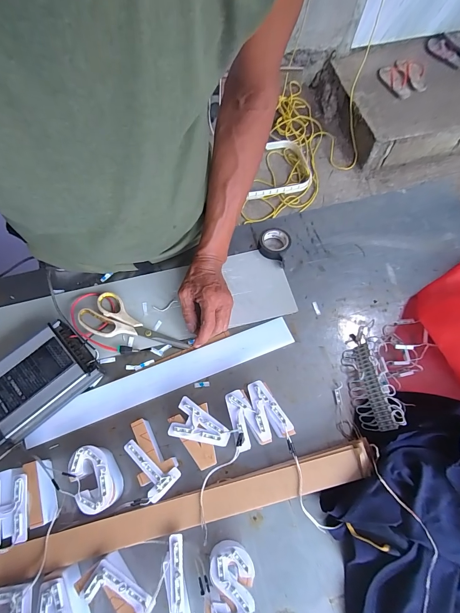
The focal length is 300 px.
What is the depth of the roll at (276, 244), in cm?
54.9
